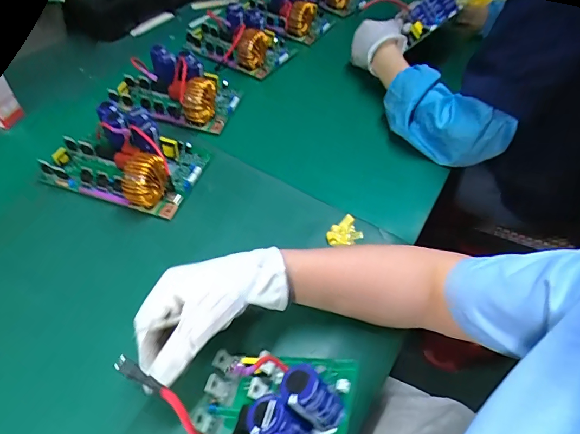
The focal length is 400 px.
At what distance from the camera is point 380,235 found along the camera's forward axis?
0.521 meters

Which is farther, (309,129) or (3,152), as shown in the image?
(309,129)

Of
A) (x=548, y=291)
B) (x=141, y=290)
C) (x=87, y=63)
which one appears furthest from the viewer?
(x=87, y=63)

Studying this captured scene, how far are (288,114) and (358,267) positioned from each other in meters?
0.501

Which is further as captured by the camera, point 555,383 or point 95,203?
point 95,203

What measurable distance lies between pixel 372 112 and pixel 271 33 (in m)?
0.256

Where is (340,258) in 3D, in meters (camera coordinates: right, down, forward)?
(0.050, 0.041, 0.394)

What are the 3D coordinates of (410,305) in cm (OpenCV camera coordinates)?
(12.5, 9.2, 41.5)

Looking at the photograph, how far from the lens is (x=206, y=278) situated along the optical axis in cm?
33.7

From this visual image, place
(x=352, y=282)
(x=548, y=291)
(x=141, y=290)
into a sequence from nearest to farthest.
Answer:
(x=548, y=291) < (x=352, y=282) < (x=141, y=290)

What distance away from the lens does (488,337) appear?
14.52 inches

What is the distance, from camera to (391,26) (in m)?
0.729

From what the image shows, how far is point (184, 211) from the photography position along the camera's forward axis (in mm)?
525

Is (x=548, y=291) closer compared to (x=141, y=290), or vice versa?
(x=548, y=291)

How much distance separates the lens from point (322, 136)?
0.824 m

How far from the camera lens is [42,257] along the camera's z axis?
1.686 feet

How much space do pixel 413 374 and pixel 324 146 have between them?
0.468 meters

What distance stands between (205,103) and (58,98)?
0.259 metres

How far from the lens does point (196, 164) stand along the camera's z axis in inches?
22.28

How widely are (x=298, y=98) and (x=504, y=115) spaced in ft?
1.209

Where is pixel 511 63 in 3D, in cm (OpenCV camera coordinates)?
(31.9, -22.2, 57.3)

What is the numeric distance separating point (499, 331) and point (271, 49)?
2.072 ft

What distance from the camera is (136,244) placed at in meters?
0.518
